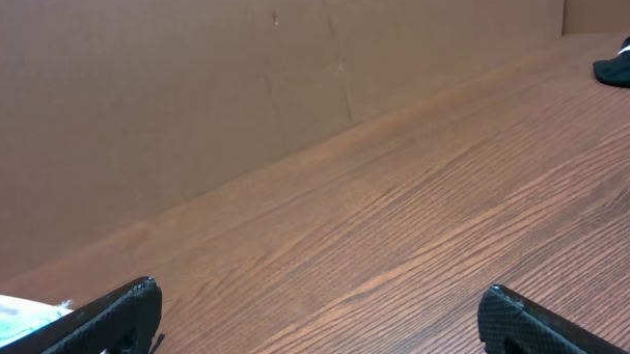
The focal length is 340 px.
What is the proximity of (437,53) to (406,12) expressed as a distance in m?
0.12

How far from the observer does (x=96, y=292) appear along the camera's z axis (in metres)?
0.44

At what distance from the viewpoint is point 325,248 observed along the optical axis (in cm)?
39.0

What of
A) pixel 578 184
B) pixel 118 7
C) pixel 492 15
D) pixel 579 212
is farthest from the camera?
pixel 492 15

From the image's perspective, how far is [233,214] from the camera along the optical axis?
51.8 centimetres

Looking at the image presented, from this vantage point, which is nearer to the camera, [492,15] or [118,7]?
[118,7]

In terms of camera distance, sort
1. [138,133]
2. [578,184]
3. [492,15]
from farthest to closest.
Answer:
[492,15]
[138,133]
[578,184]

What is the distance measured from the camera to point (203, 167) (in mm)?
598

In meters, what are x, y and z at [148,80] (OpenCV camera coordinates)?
(-0.252, -0.147, 0.515)

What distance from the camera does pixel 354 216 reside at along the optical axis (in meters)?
0.43

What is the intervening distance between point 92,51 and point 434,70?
63.4cm

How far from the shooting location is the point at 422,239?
35.8 centimetres

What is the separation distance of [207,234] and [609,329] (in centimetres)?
44.4

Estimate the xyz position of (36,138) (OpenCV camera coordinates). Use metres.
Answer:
(-0.394, -0.054, 0.483)

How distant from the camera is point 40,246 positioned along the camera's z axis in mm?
535

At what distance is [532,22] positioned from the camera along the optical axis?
0.81 metres

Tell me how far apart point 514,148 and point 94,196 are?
0.64 meters

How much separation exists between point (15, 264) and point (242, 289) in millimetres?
418

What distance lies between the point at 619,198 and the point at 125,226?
26.78 inches

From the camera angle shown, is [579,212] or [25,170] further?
[25,170]

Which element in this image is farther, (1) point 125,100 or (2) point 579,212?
(1) point 125,100

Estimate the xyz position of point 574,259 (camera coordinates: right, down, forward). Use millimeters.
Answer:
(226, 71, 285)

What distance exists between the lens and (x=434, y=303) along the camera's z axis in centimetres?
28.6
